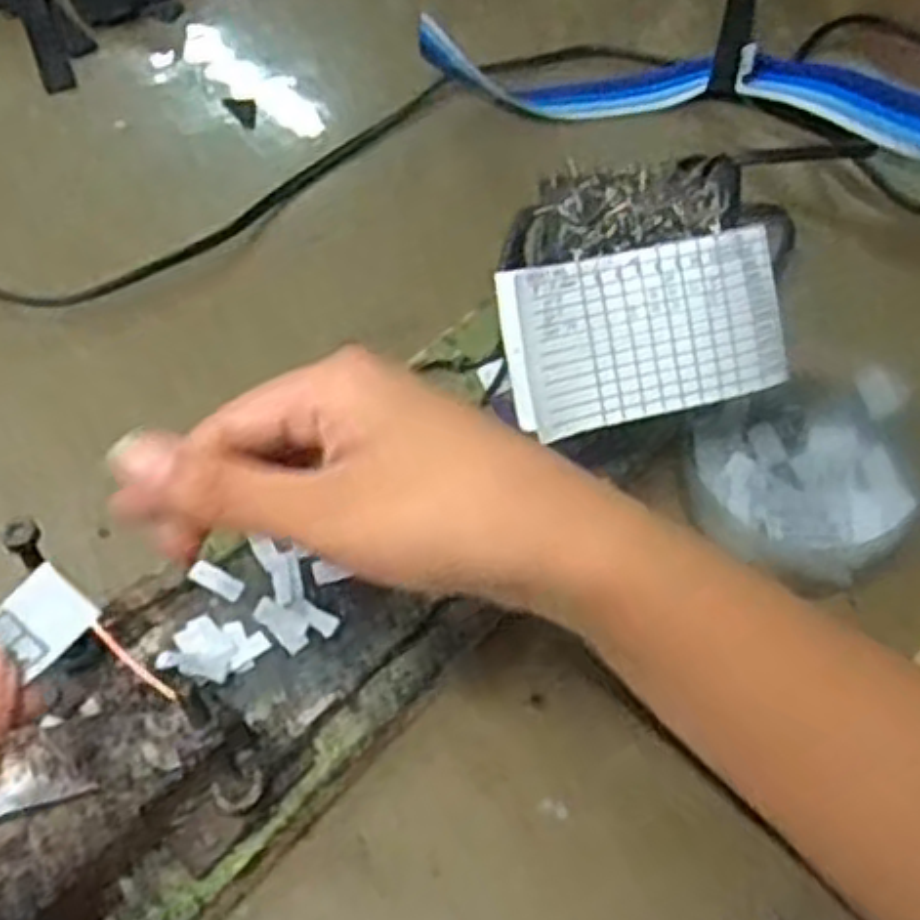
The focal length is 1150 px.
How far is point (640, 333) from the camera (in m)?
0.413
